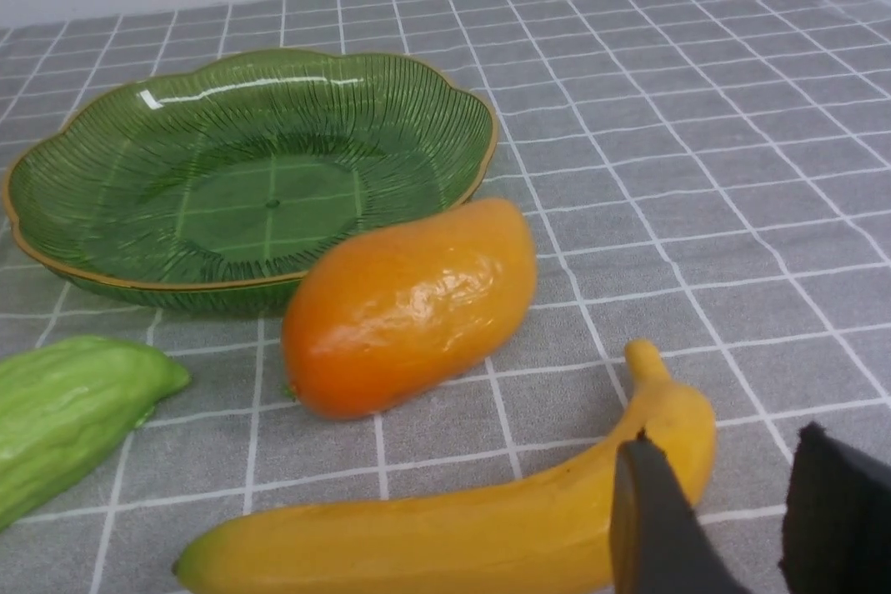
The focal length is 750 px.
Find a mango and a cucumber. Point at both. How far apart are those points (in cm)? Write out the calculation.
Mango: pixel (411, 304), depth ~ 26.8 cm
Cucumber: pixel (7, 450), depth ~ 24.5 cm
Offset across the image ~ 13.8 cm
Depth offset = 26.8 - 24.5 = 2.3 cm
Straight-line distance = sqrt(offset across the image**2 + depth offset**2) = sqrt(13.8**2 + 2.3**2) = 14.0 cm
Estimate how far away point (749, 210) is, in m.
0.383
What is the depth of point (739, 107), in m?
0.463
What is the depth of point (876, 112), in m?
0.448
